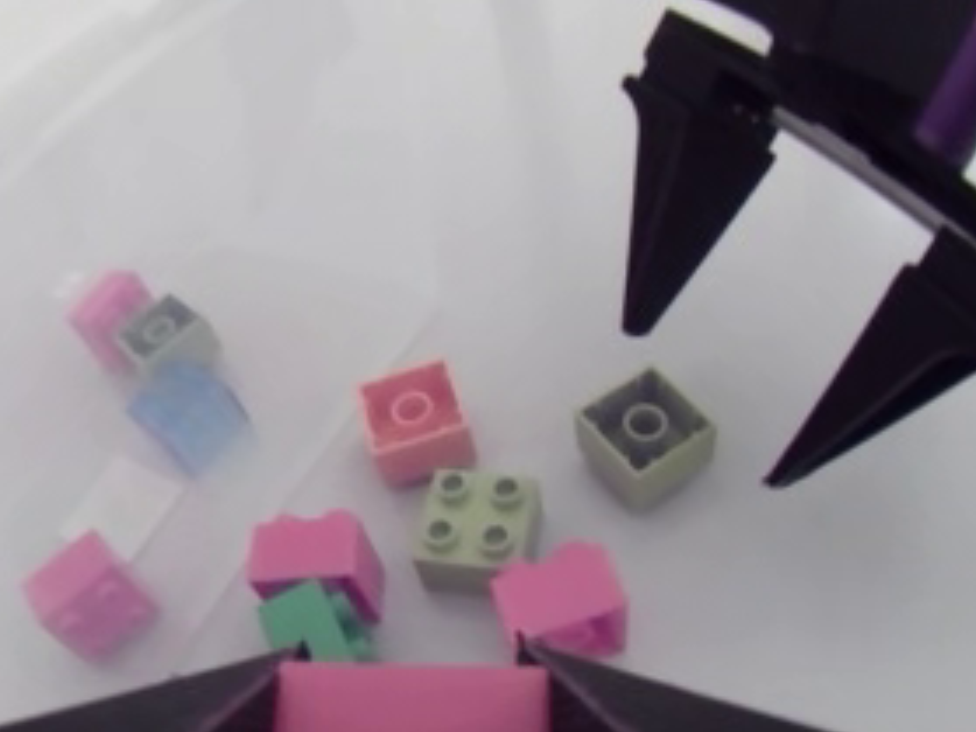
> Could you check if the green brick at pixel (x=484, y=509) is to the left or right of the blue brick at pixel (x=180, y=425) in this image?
Right
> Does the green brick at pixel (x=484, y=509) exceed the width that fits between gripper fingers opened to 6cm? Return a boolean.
False
